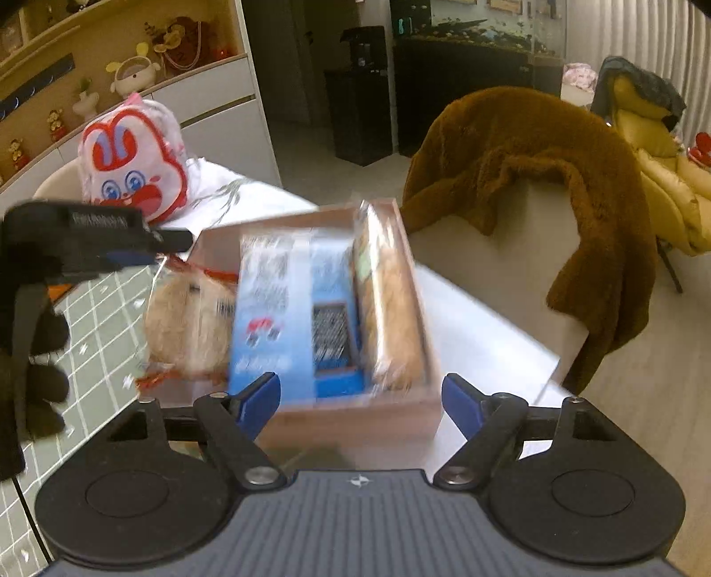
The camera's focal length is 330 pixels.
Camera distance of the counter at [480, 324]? About 269 mm.
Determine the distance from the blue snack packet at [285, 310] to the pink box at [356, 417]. About 86 mm.
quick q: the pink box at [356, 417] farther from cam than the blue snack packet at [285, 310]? No.
